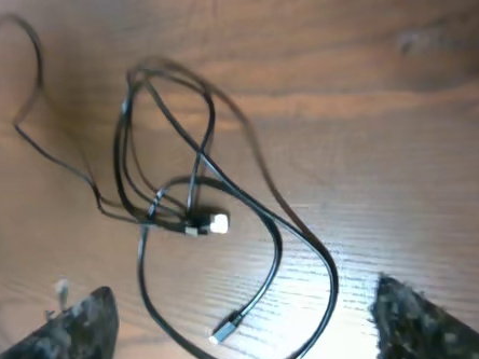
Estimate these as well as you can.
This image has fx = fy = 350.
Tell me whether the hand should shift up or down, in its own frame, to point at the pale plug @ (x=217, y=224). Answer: down
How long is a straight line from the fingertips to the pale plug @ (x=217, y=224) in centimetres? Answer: 18.3 centimetres
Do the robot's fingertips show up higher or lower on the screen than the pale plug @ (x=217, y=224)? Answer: lower
